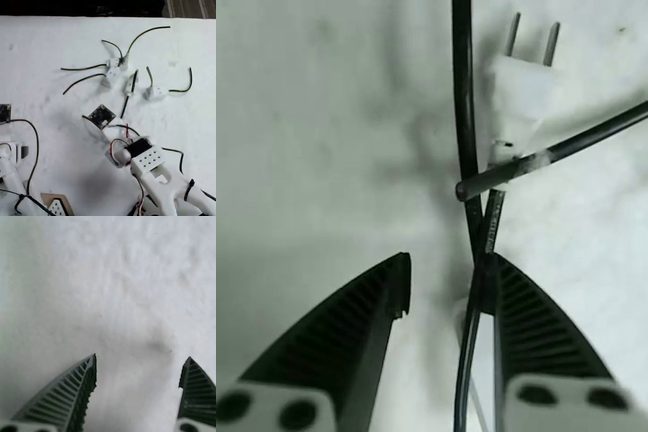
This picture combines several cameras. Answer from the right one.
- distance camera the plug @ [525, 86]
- 4.9 inches
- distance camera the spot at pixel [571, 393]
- 3.0 inches
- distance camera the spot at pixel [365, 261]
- 5.5 inches
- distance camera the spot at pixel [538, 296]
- 4.3 inches
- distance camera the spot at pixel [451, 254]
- 5.5 inches
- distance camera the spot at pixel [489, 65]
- 5.1 inches
